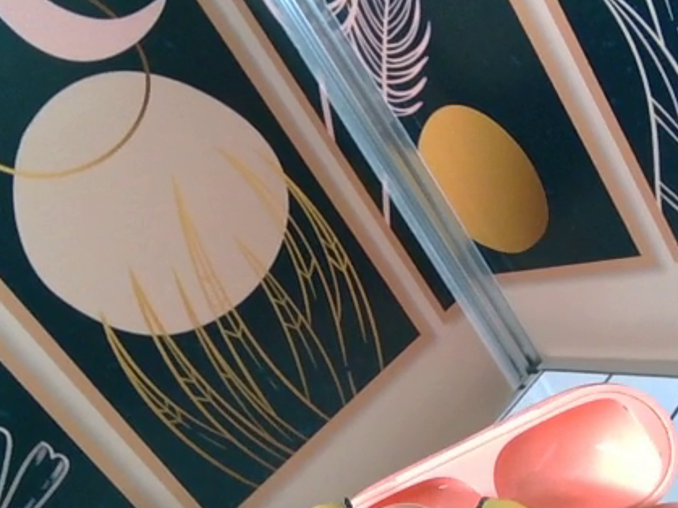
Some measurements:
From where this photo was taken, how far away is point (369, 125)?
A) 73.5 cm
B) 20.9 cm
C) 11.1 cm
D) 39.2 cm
A)
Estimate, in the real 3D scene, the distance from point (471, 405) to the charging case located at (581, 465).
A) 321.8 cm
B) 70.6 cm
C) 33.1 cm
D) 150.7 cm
B)
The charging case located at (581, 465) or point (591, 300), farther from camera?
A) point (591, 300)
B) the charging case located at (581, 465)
A)
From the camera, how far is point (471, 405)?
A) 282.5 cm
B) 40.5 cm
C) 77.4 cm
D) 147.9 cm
C)
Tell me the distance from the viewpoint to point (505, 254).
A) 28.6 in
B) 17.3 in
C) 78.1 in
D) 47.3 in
A)
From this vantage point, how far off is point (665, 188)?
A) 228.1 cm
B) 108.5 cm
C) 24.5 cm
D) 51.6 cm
D)
